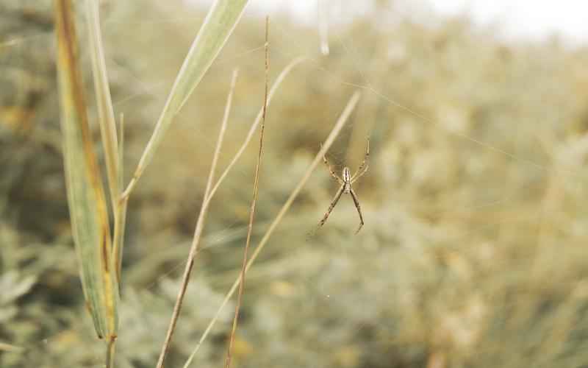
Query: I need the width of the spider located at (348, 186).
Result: 18 mm.
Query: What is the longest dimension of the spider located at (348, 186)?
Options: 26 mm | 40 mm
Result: 40 mm
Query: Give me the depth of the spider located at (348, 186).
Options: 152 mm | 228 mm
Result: 228 mm
